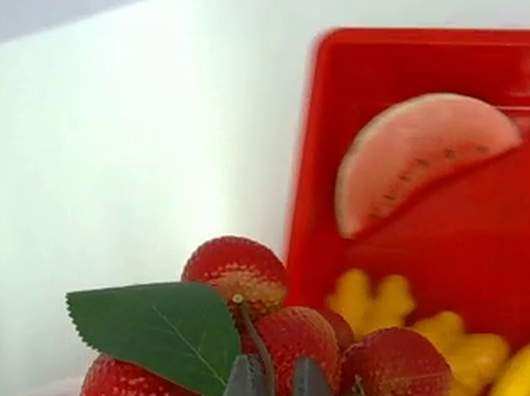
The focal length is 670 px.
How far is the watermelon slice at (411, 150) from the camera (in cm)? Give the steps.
Physical size ≈ 13.2 cm
Opposite edges: (335, 193), (492, 105)
Size in the image = √((492 − 335)² + (193 − 105)²) = 180 px
Depth = focal length × physical size ÷ size in the image = 670 × 13.2 ÷ 180 = 49.1 cm
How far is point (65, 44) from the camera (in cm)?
61.2
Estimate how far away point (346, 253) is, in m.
0.507
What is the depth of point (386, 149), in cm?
48.4
